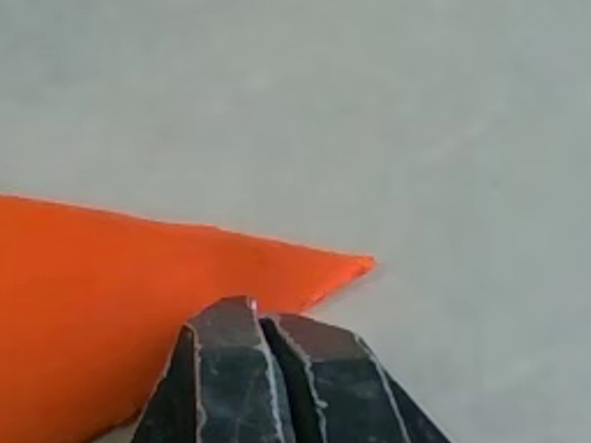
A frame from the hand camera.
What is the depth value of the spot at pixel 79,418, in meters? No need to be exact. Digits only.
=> 0.10
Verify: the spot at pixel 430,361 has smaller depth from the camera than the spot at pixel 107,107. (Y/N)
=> Y.
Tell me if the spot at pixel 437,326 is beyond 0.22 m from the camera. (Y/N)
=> N.
